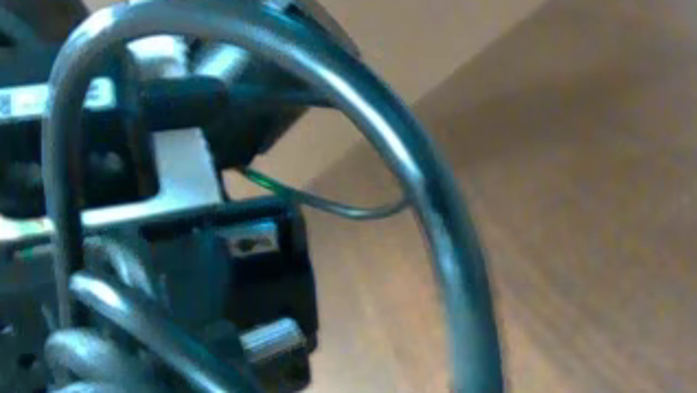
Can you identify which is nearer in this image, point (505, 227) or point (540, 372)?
point (540, 372)

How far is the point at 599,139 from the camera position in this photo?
23.09 inches

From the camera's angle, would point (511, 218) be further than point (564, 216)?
Yes

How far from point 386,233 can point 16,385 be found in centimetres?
49.5

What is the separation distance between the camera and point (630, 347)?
39.9cm

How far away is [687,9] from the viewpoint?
0.659 m

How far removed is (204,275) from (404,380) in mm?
333

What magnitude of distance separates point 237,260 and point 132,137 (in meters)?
0.068

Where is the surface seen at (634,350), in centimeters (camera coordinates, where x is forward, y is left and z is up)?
(39.6, -16.3, -8.8)

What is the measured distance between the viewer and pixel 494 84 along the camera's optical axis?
0.810 meters

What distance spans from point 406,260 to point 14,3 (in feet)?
1.385

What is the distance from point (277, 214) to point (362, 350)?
36.1 cm

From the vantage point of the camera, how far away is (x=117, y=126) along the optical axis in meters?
0.175

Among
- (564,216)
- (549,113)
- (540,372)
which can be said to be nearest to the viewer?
(540,372)

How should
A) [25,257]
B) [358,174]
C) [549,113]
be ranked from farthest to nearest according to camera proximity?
[358,174] > [549,113] > [25,257]

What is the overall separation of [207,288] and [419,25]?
73.5 cm

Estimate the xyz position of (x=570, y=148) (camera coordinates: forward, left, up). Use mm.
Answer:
(604, -191, 41)

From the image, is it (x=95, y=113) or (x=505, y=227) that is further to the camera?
(x=505, y=227)

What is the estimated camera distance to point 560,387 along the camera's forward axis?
0.410 metres

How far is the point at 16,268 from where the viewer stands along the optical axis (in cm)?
21.0

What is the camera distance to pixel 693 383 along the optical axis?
1.167 feet

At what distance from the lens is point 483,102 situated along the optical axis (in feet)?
2.595

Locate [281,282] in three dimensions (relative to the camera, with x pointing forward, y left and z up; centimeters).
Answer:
(24.3, 2.2, -2.9)
